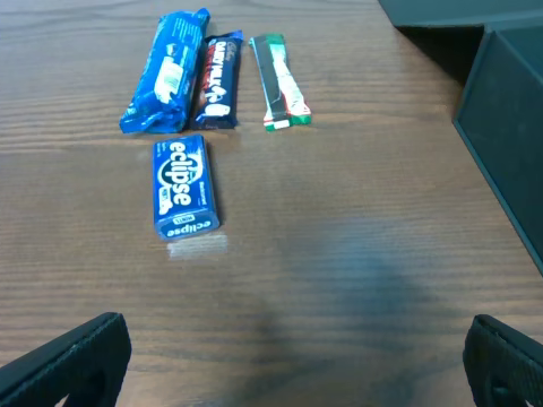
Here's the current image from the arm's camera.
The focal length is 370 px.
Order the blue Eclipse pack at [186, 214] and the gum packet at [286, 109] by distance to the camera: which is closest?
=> Pretty sure it's the blue Eclipse pack.
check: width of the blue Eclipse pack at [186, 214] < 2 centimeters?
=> no
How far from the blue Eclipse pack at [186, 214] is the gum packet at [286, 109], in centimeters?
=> I'd say 12.7 centimeters.
